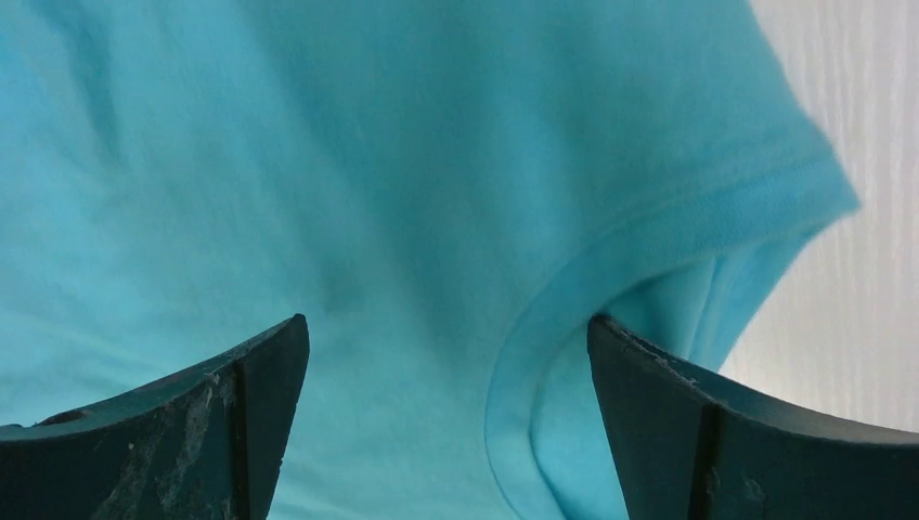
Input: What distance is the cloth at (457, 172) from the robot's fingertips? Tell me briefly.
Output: From the fingertips, the distance to the cloth at (457, 172) comes to 2 in.
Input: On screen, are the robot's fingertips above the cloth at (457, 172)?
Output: No.
